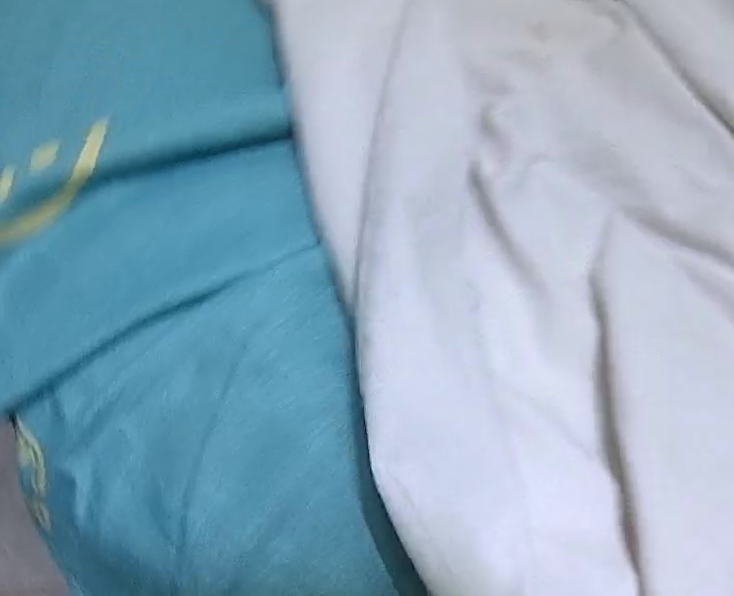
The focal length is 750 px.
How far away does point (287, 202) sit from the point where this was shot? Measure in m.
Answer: 0.259 metres
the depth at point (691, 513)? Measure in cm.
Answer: 19.6 centimetres
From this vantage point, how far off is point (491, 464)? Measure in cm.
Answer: 19.5 centimetres
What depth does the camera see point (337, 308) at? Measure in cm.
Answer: 23.8 centimetres
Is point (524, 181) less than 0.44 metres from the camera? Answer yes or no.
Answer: yes
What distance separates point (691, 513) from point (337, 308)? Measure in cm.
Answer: 12.5 centimetres
